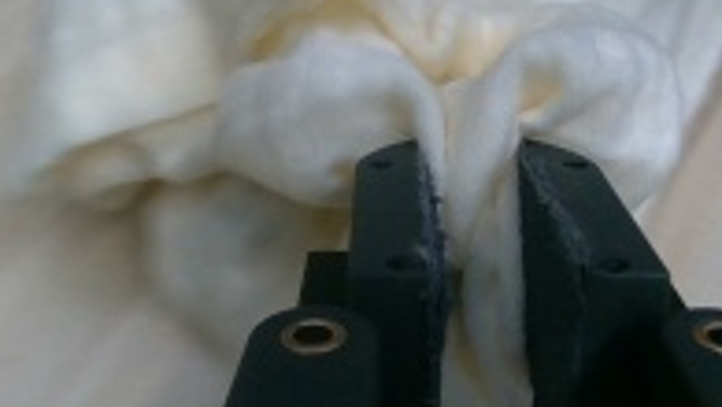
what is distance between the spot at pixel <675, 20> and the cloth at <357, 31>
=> 0.086 m
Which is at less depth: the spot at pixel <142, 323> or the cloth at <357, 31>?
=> the cloth at <357, 31>
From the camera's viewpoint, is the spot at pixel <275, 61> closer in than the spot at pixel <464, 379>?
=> no
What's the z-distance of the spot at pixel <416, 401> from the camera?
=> 0.077 m
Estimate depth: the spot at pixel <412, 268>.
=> 0.078 m
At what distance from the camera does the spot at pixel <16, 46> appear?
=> 0.185 m
